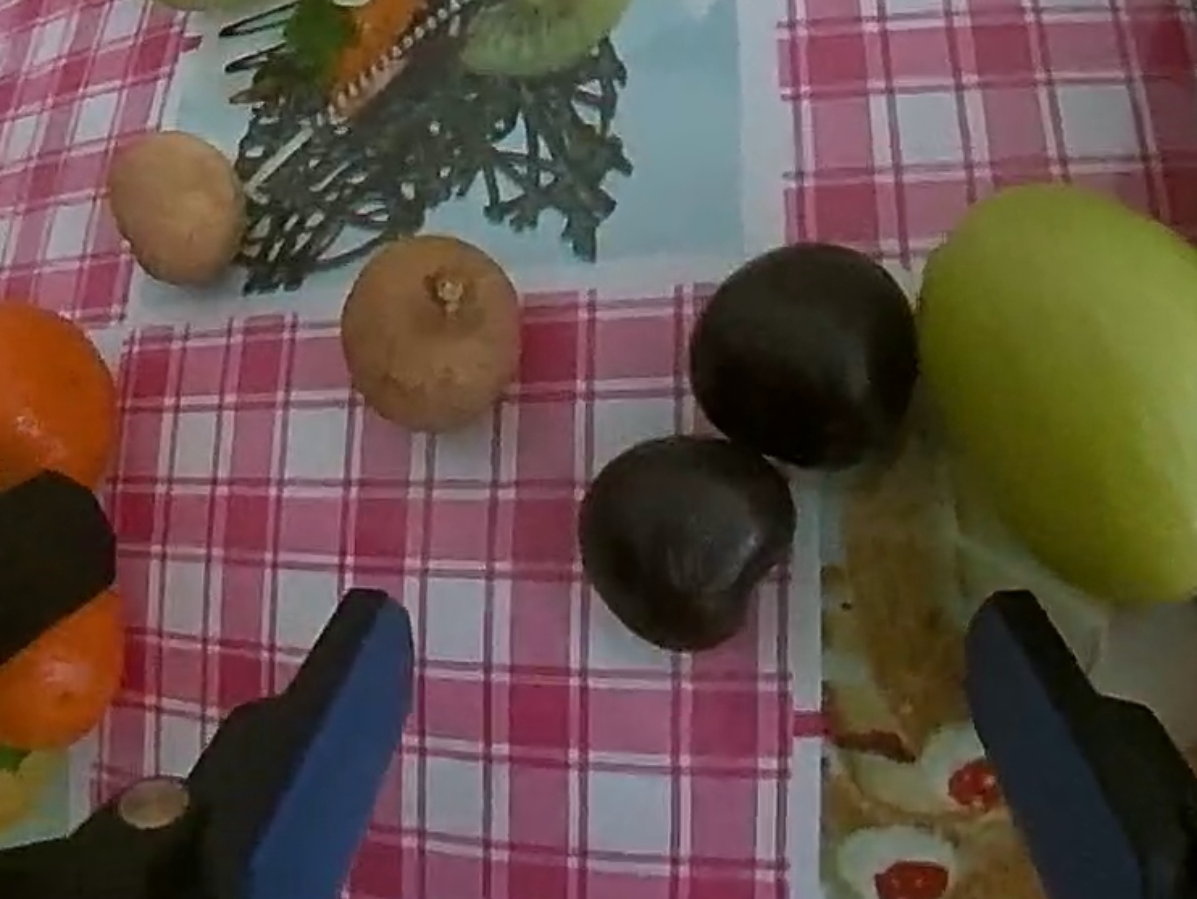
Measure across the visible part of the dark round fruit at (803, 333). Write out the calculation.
Real size ≈ 2.7 cm
Edges: (803, 244), (803, 465)
Size in the image = 465 - 244 = 221 px
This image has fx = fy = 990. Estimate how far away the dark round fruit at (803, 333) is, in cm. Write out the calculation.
Distance = focal length · real size / size in the image = 990 · 2.7 / 221 = 12.1 cm
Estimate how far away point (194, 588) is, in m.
0.148
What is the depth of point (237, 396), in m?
0.156
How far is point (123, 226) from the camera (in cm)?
14.9
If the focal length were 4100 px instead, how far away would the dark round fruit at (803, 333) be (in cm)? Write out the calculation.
Distance = focal length · real size / size in the image = 4100 · 2.7 / 221 = 50.1 cm
